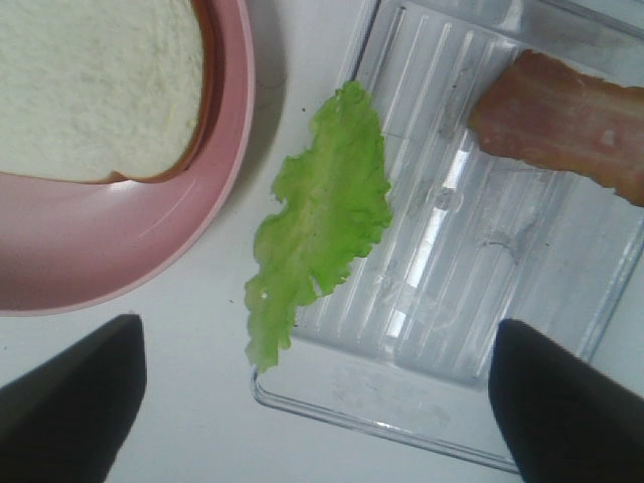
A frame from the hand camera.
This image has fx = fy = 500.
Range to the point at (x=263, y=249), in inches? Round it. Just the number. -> 6
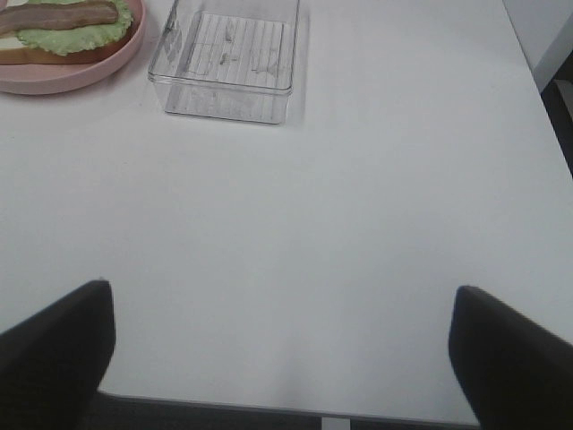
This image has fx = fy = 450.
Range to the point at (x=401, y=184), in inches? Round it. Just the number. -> 16
